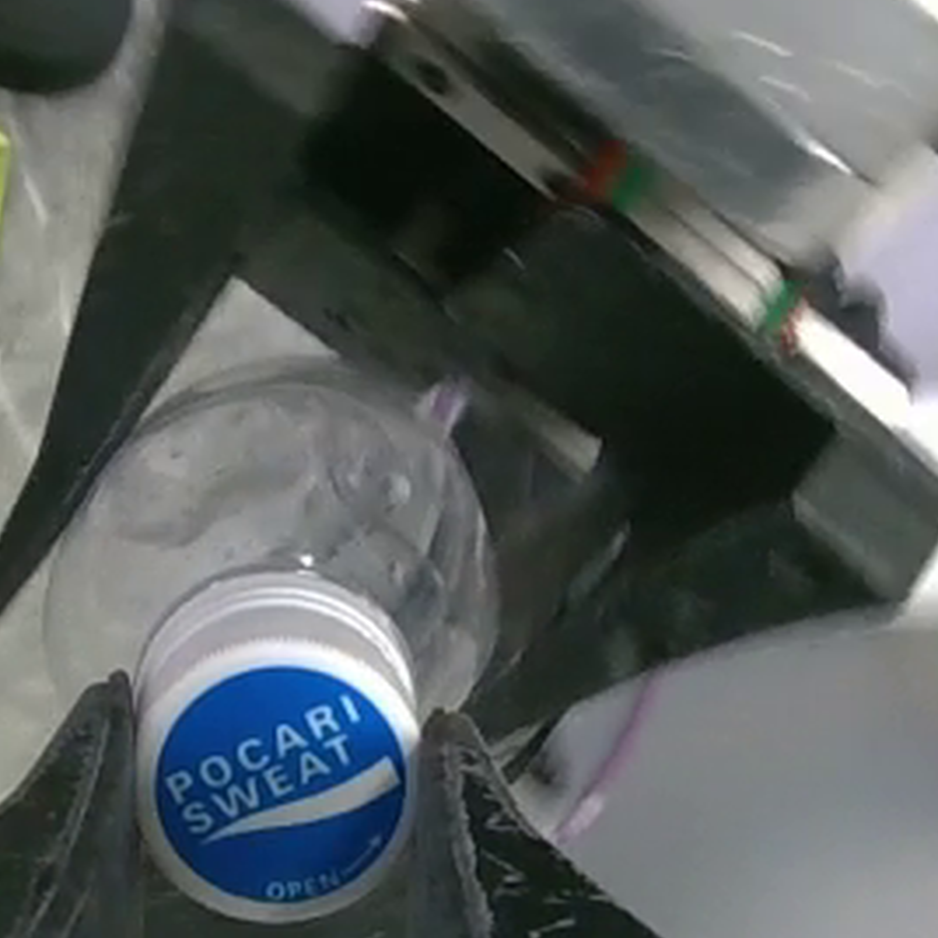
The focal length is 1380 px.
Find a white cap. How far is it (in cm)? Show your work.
Location: (278, 726)
Edge pixels: (141, 749), (411, 749)
Apparent span = 411 - 141 = 270 px
Actual span ≈ 2.5 cm
Depth = focal length × actual span / apparent span = 1380 × 2.5 / 270 = 12.8 cm
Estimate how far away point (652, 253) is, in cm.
15.5
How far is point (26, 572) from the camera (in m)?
0.208
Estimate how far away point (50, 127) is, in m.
0.503
